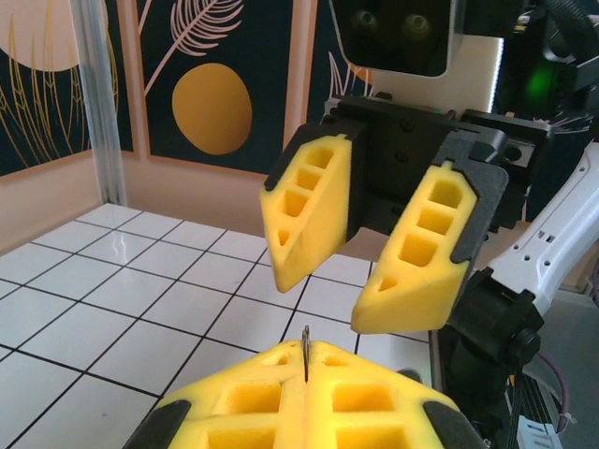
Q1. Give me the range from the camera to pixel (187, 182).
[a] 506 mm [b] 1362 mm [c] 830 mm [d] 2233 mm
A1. c

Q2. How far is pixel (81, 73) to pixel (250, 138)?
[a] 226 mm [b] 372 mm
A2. b

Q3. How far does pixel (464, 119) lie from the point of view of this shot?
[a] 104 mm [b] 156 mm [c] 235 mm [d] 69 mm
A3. b

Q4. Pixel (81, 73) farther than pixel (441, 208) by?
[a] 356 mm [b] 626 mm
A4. b

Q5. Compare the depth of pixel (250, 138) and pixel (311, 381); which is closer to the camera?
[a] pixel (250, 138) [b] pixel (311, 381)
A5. b

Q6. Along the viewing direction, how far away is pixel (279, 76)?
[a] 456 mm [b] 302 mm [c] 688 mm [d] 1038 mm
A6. c

